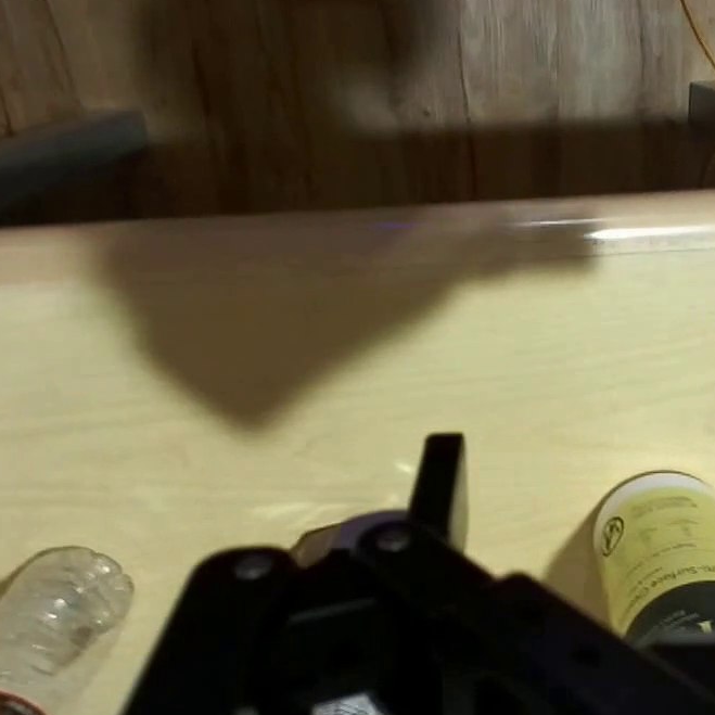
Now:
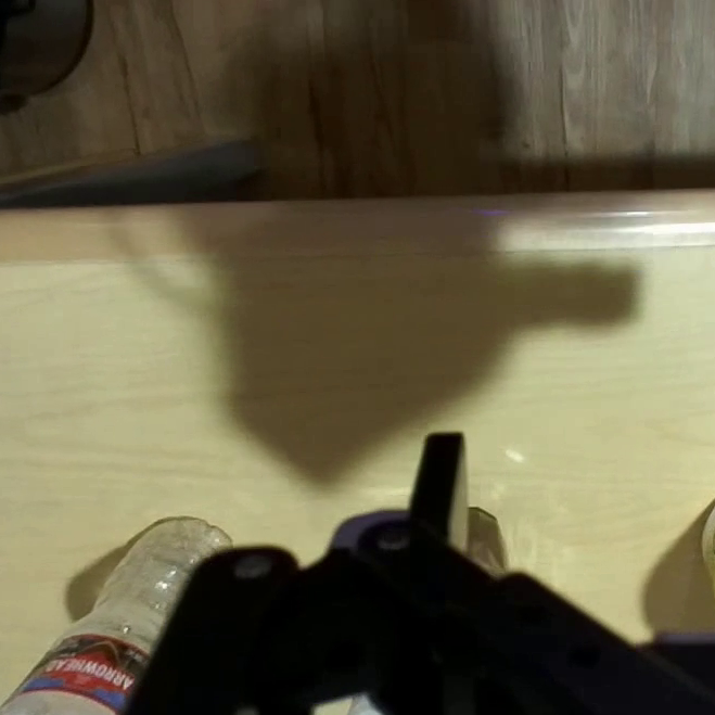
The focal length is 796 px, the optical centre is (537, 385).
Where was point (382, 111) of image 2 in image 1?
[273, 79]
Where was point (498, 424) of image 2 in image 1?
[389, 436]
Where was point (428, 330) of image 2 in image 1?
[307, 349]
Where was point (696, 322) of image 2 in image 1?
[576, 331]
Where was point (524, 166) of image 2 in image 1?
[426, 135]
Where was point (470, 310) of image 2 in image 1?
[349, 328]
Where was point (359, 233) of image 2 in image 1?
[227, 256]
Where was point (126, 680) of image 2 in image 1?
out of view
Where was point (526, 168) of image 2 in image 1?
[428, 137]
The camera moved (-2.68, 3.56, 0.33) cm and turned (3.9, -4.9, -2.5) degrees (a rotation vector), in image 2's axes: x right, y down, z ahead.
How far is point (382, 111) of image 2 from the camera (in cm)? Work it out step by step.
Match in image 1: (273, 79)
Lens distortion: small
Without the rotation = (273, 79) rotated by (-3.9, 4.9, 2.5) degrees = (364, 137)
Parallax in y = 137 - 111 = 26 px
Pixels from centre = 137 - 385 = -248 px
Depth = (focal length × move down - pixels from centre × move ahead) / parallax = (796 × 3.56 - (-248) × 0.33) / 26 = (2833.76 - (-81.84)) / 26 = 2915.6 / 26 = 112.1 cm
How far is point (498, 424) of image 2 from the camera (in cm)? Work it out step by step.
Match in image 1: (389, 436)
Lens distortion: small
Without the rotation = (389, 436) rotated by (-3.9, 4.9, 2.5) degrees = (455, 485)
Parallax in y = 485 - 424 = 61 px
Pixels from centre = 485 - 385 = 100 px
Depth = (focal length × move down - pixels from centre × move ahead) / parallax = (796 × 3.56 - 100 × 0.33) / 61 = (2833.76 - 33) / 61 = 2800.76 / 61 = 45.9 cm
